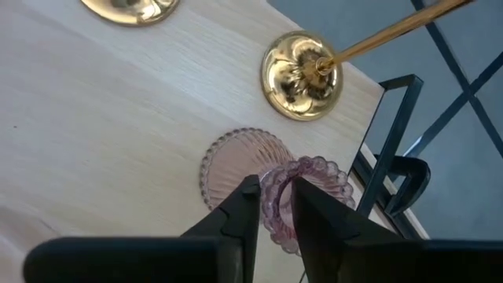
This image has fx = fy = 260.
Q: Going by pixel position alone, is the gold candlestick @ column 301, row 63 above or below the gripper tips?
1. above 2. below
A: 1.
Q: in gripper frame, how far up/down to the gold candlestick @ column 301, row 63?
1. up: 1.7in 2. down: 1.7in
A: 1.
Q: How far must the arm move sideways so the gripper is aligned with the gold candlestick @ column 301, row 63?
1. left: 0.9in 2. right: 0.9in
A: 2.
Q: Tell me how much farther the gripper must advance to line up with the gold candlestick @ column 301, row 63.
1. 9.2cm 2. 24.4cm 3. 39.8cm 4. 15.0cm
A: 1.
